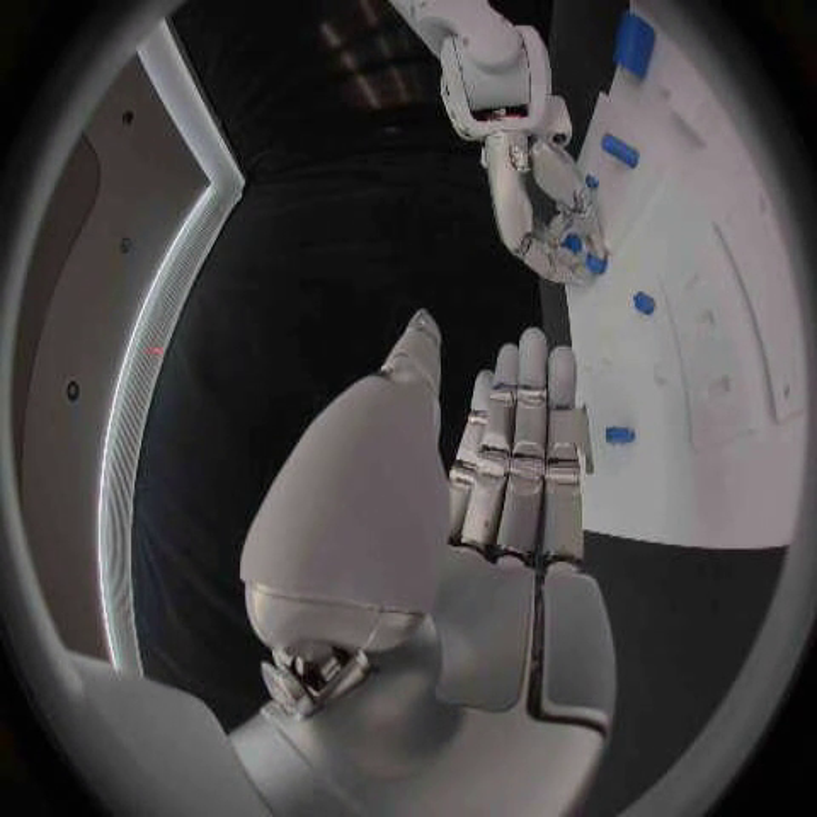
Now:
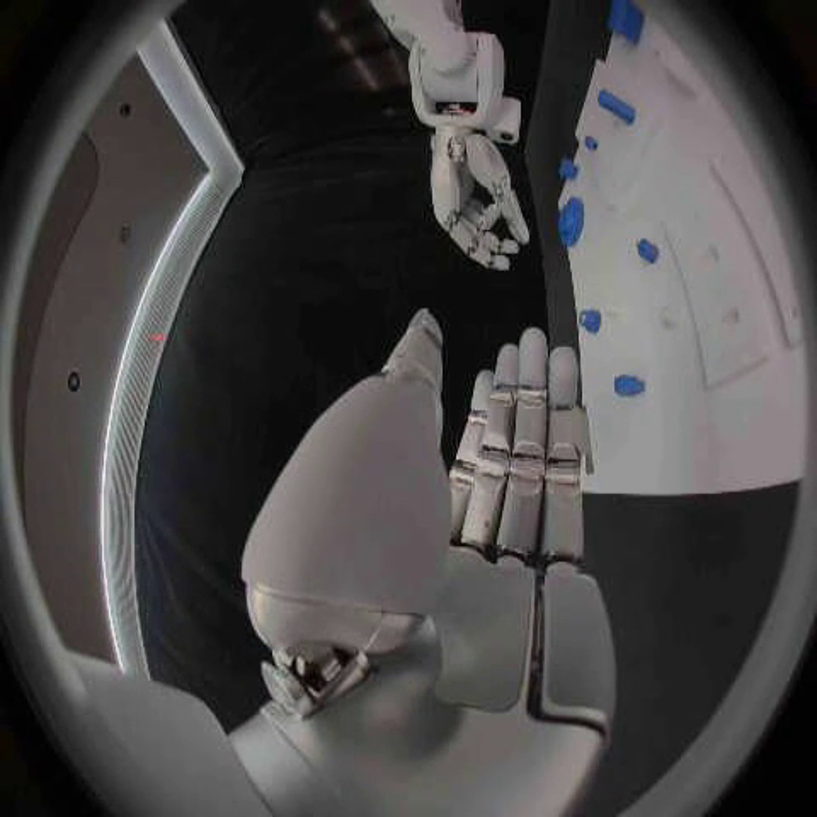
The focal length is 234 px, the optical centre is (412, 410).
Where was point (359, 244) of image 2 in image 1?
[358, 263]
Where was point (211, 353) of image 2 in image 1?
[210, 368]
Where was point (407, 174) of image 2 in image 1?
[407, 192]
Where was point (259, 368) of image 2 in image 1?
[257, 387]
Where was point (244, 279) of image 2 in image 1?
[243, 295]
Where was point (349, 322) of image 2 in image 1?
[347, 344]
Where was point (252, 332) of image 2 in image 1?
[251, 350]
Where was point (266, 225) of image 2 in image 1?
[266, 240]
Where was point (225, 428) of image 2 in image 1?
[223, 445]
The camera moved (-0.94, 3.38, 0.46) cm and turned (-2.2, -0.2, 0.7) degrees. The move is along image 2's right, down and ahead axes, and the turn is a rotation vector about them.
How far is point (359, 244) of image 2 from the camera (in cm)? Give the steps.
In image 1: (358, 263)
Lens distortion: too large to triangulate
Depth ≈ 86.8 cm
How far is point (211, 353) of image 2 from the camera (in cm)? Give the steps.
In image 1: (210, 368)
Lens distortion: too large to triangulate
Depth ≈ 79.7 cm
